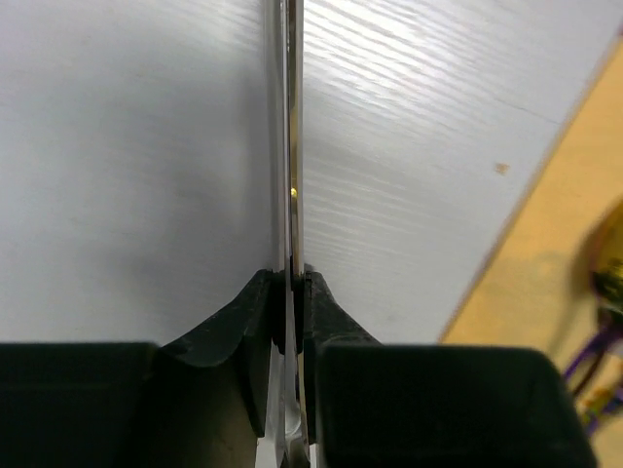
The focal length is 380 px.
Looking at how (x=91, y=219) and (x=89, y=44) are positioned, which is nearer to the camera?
(x=89, y=44)

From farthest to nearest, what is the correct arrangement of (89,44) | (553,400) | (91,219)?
(91,219) > (89,44) > (553,400)

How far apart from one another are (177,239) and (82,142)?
1.71 inches

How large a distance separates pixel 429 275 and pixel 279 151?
80 millimetres

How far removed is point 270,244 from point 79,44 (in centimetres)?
8.6

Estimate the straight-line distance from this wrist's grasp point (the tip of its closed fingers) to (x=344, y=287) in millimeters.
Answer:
22

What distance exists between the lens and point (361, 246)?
14.9 centimetres

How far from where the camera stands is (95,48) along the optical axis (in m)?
0.112

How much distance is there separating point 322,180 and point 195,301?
2.68 inches

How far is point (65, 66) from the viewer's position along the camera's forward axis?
113mm

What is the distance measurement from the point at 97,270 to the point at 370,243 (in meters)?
0.102

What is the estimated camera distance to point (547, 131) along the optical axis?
5.50 inches

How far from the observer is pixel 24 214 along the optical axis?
0.128 metres

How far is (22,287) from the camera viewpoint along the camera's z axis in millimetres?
138

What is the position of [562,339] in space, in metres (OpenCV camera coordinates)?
(0.124, 0.049, 0.181)

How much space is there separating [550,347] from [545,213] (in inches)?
2.85

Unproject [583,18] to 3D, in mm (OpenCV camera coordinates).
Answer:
(93, -73, 126)

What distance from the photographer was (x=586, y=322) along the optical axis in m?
0.179

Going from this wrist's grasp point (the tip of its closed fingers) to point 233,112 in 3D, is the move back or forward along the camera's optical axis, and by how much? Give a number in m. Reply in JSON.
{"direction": "back", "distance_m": 0.026}

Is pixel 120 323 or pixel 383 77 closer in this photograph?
pixel 383 77

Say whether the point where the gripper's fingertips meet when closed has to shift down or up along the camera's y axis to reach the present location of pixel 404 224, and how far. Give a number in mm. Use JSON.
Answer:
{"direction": "up", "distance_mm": 22}

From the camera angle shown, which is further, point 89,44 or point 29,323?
point 29,323

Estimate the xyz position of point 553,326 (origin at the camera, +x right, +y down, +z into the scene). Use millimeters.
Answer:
(117, 41, 177)

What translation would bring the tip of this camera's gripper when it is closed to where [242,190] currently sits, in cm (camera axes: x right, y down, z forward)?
(-1.6, -3.3, -1.5)

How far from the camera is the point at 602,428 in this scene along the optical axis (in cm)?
21.2

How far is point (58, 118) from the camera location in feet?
0.387

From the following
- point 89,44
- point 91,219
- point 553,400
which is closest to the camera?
point 553,400
